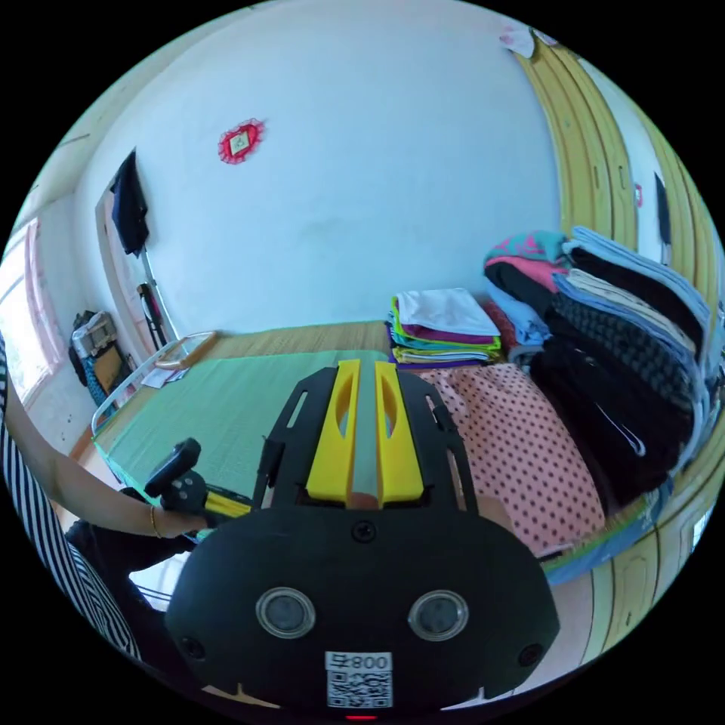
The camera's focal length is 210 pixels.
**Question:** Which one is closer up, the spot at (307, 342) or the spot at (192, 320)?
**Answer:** spot at (307, 342)

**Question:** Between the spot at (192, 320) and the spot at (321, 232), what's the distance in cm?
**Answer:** 139

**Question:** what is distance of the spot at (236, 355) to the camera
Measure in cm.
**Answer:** 124

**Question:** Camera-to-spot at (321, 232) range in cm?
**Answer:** 102

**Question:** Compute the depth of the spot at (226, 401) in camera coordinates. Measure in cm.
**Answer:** 89

